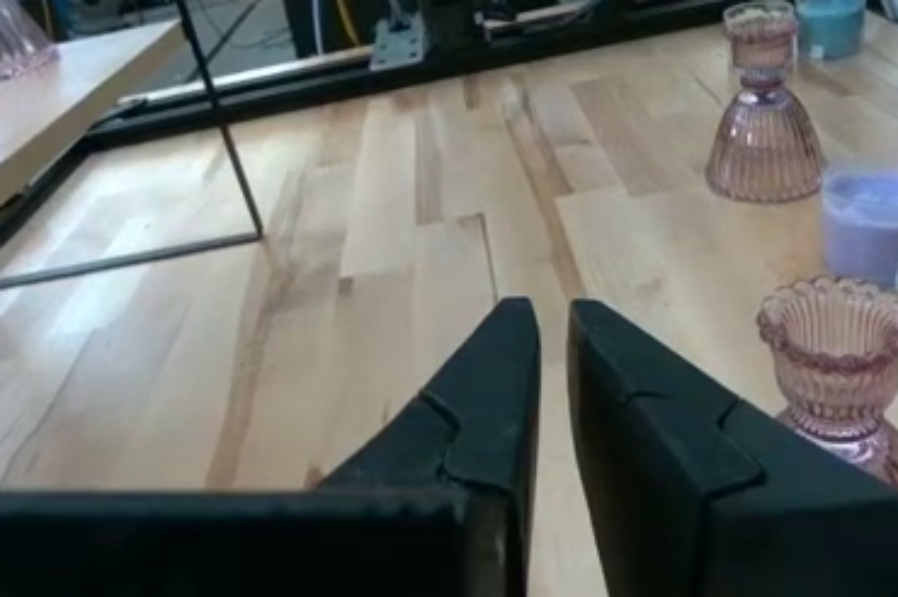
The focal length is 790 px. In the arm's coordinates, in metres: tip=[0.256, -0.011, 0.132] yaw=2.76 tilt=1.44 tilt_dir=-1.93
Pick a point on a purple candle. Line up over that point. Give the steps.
Purple candle: pixel (879, 202)
Spot straight below the gripper: below the picture
Error right in the picture: about 0.140 m
Error up in the picture: about 0.206 m
Picture right, in the arm's axes = (cos(yaw), sin(yaw)) = (cos(2.76), sin(2.76)) = (-0.928, 0.372)
Picture up, in the arm's axes = (-sin(yaw), cos(yaw)) = (-0.372, -0.928)
Move = error right * picture right + error up * picture up = 0.140 * (-0.928, 0.372) + 0.206 * (-0.372, -0.928) = (-0.207, -0.139) m
New position = tip + move = (0.256, -0.011) + (-0.207, -0.139) = (0.049, -0.150) m
Distance to move = sqrt((-0.207)^2 + (-0.139)^2) = 0.249 m
Already lined up (within 0.02 m)? 0.249 >= 0.02, so no
